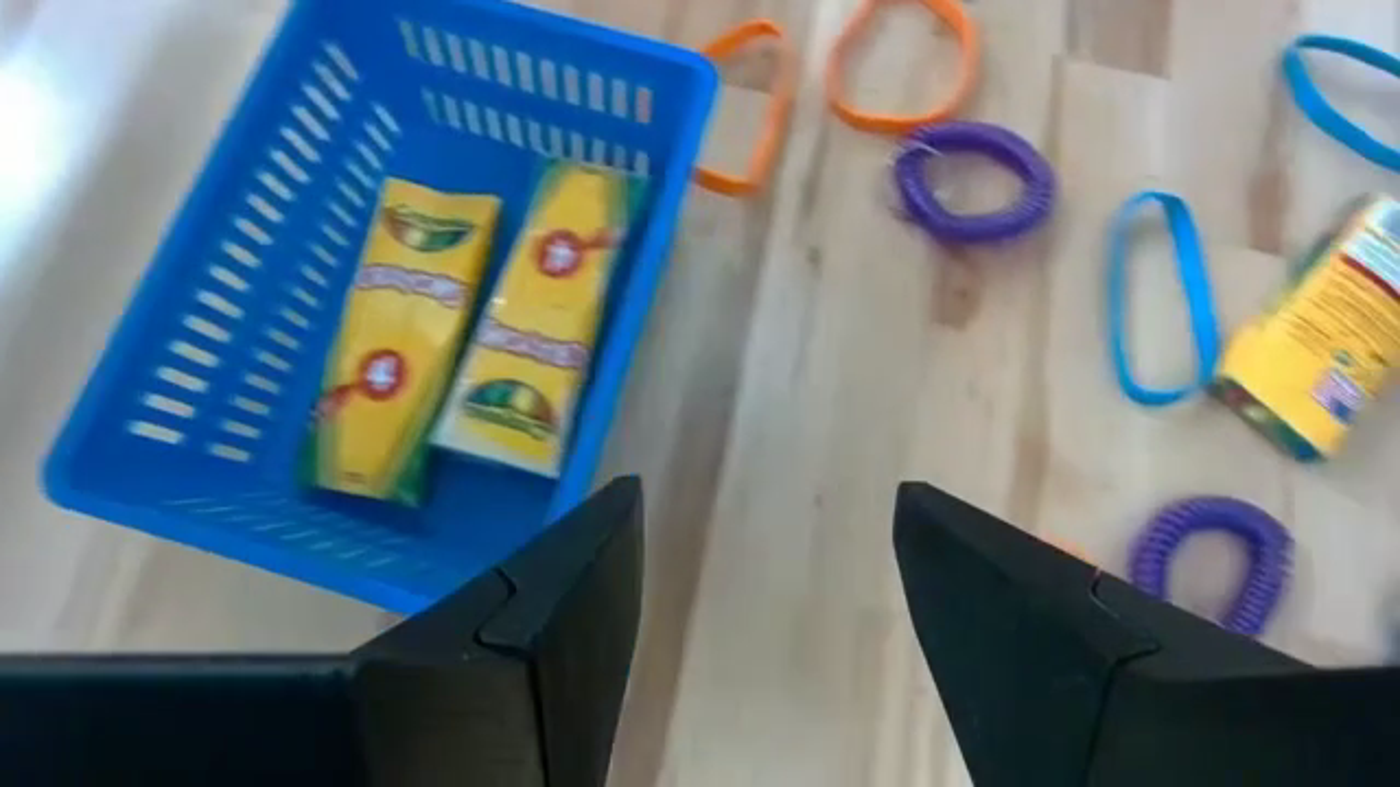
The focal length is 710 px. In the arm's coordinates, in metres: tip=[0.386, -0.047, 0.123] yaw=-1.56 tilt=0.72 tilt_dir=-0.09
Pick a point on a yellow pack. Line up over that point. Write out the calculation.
Yellow pack: at (421, 272)
Where the gripper would land: (709, 594)
Error right in the picture ~ -0.087 m
Error up in the picture ~ 0.088 m
Picture right, in the arm's axes = (cos(yaw), sin(yaw)) = (cos(-1.56), sin(-1.56)) = (0.011, -1.000)
Picture up, in the arm's axes = (-sin(yaw), cos(yaw)) = (1.000, 0.011)
Move = error right * picture right + error up * picture up = -0.087 * (0.011, -1.000) + 0.088 * (1.000, 0.011) = (0.087, 0.088) m
New position = tip + move = (0.386, -0.047) + (0.087, 0.088) = (0.473, 0.041) m
Length of the move = sqrt(0.087**2 + 0.088**2) = 0.124 m
Already lined up (within 0.02 m)? 0.124 >= 0.02, so no
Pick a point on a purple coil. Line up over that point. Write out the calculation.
Purple coil: at (950, 138)
Where the gripper would land: (709, 594)
Error right in the picture ~ 0.082 m
Error up in the picture ~ 0.149 m
Picture right, in the arm's axes = (cos(yaw), sin(yaw)) = (cos(-1.56), sin(-1.56)) = (0.011, -1.000)
Picture up, in the arm's axes = (-sin(yaw), cos(yaw)) = (1.000, 0.011)
Move = error right * picture right + error up * picture up = 0.082 * (0.011, -1.000) + 0.149 * (1.000, 0.011) = (0.150, -0.080) m
New position = tip + move = (0.386, -0.047) + (0.150, -0.080) = (0.536, -0.127) m
Length of the move = sqrt(0.150**2 + (-0.080)**2) = 0.170 m
Already lined up (within 0.02 m)? 0.170 >= 0.02, so no
